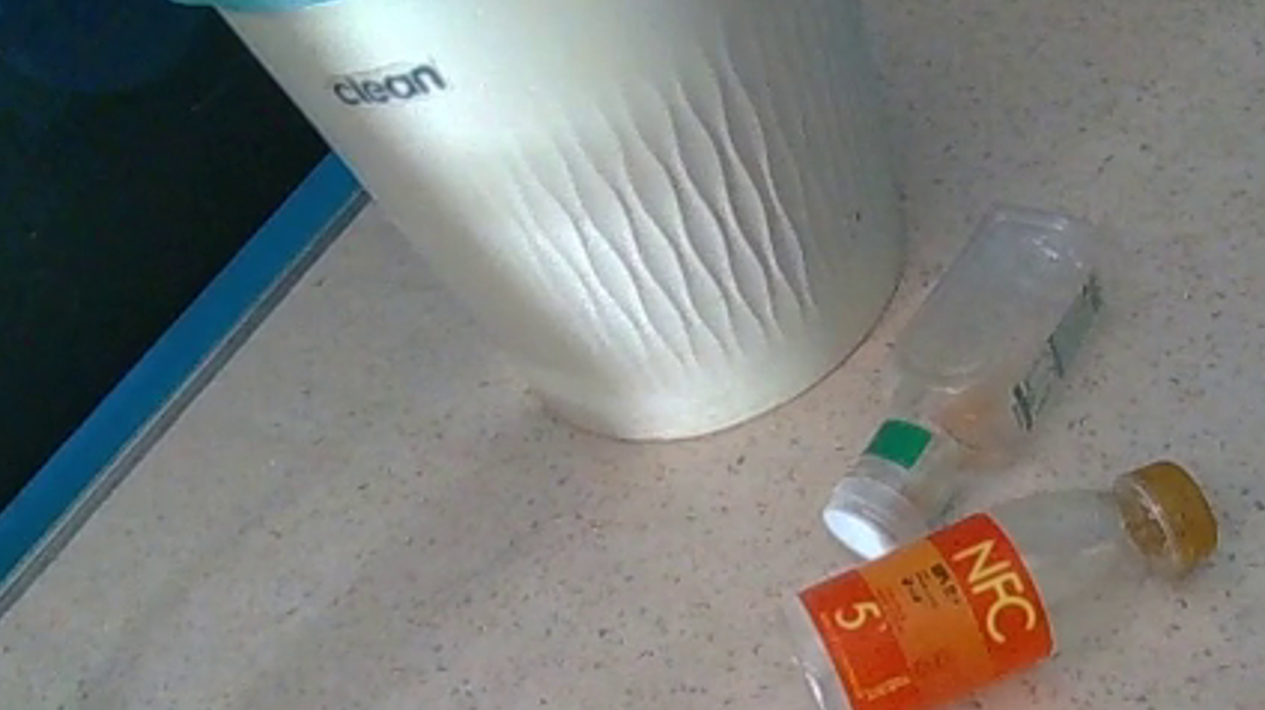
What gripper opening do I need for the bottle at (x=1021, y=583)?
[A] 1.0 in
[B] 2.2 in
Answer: B
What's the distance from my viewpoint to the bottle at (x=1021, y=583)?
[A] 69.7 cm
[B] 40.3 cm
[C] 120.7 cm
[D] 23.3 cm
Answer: B
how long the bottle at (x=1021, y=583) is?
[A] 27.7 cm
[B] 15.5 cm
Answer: B
